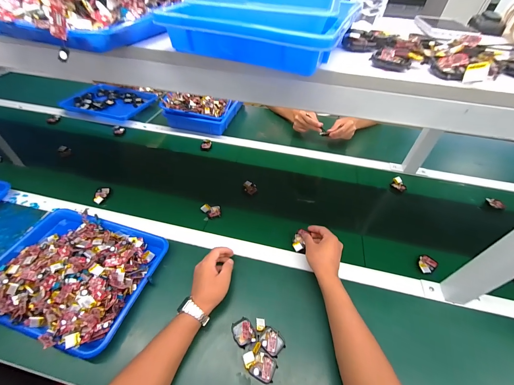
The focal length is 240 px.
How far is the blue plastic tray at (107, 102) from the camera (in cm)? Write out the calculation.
Endpoints: (58, 104), (156, 96)
Real span ≈ 43.2 cm
Span in pixels = √((156 − 58)² + (104 − 96)²) = 98 px
Distance = focal length × real span / span in pixels = 240 × 43.2 / 98 = 105.8 cm
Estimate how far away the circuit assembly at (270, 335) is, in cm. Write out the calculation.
Endpoints: (255, 321), (285, 346)
Real span ≈ 7.4 cm
Span in pixels = √((285 − 255)² + (346 − 321)²) = 39 px
Distance = focal length × real span / span in pixels = 240 × 7.4 / 39 = 45.5 cm
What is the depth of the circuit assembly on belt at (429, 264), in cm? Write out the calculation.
Endpoints: (417, 264), (438, 264)
Real span ≈ 5.0 cm
Span in pixels = 438 − 417 = 21 px
Distance = focal length × real span / span in pixels = 240 × 5.0 / 21 = 57.1 cm
